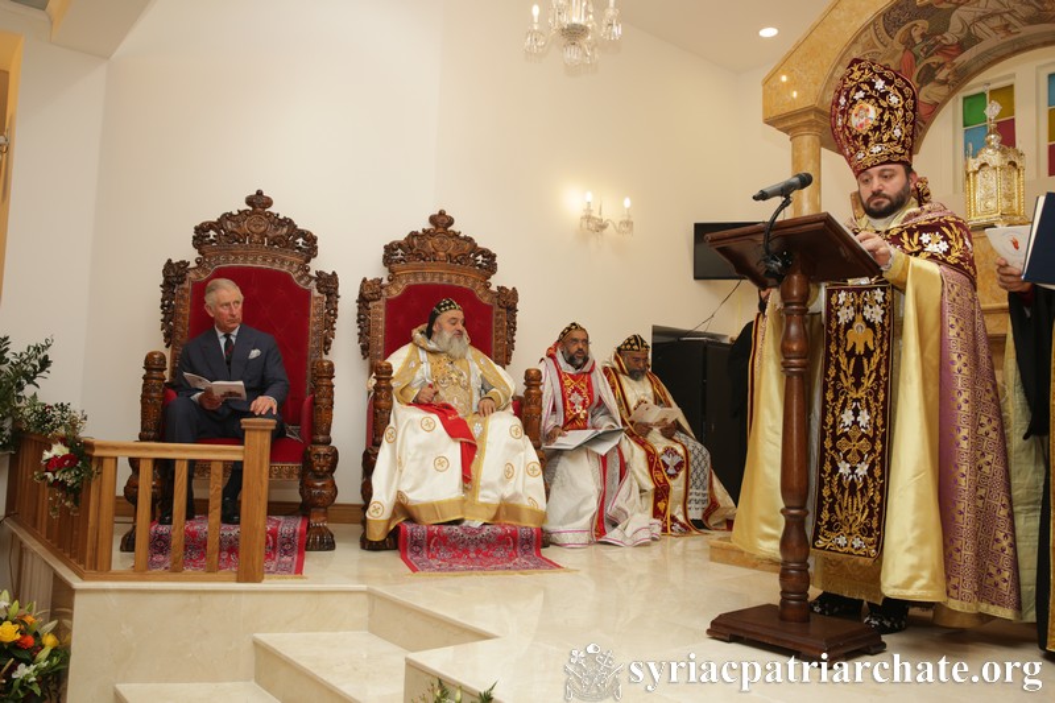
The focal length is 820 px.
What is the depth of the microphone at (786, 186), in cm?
294.1
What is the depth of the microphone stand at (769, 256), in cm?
300.0
